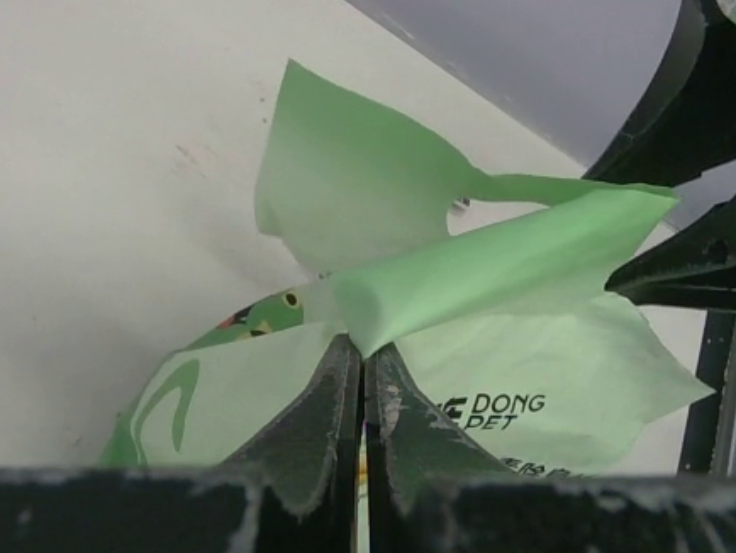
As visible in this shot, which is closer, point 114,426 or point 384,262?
point 384,262

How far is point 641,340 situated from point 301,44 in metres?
0.480

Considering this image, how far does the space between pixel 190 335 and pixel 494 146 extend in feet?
1.175

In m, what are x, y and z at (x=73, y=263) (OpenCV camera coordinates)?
(-0.192, -0.008, 0.431)

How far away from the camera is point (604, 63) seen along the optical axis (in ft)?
2.197

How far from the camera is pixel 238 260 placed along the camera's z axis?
47.8 centimetres

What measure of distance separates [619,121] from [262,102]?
38.9 centimetres

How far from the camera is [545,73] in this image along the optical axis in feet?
2.316

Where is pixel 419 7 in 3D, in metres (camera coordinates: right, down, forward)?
(0.057, -0.295, 0.719)

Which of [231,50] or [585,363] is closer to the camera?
[585,363]

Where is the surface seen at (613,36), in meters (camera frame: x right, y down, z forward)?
(0.243, -0.238, 0.647)

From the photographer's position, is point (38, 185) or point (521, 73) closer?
point (38, 185)

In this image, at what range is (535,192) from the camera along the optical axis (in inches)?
7.22

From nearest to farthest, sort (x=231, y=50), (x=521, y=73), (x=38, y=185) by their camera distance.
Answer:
(x=38, y=185), (x=231, y=50), (x=521, y=73)

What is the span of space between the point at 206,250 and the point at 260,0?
0.286m

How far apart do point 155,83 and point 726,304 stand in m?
0.445

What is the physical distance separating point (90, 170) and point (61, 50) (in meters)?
0.116

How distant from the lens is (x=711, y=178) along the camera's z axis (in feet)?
2.277

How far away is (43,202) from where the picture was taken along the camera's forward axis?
443 millimetres

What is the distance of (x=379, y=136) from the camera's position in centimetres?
23.0

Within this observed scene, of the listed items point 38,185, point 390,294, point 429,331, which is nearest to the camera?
point 390,294

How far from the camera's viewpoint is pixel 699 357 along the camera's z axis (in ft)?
2.047

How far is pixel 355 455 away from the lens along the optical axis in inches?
3.42
